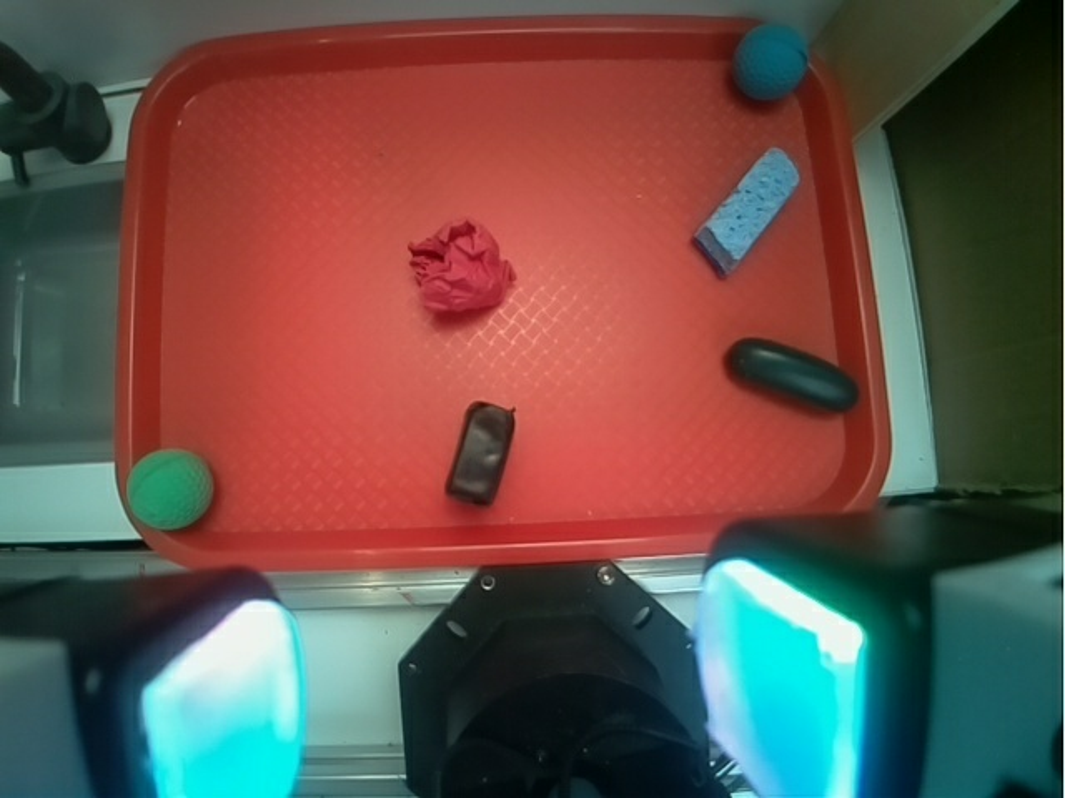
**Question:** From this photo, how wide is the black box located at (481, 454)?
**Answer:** 2.3cm

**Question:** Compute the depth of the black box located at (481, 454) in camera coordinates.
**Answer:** 25.0cm

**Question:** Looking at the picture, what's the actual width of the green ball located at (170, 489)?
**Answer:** 3.9cm

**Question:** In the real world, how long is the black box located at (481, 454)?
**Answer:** 4.5cm

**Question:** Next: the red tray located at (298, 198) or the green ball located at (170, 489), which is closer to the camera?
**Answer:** The green ball

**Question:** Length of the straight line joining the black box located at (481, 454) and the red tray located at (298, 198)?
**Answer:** 18.2cm

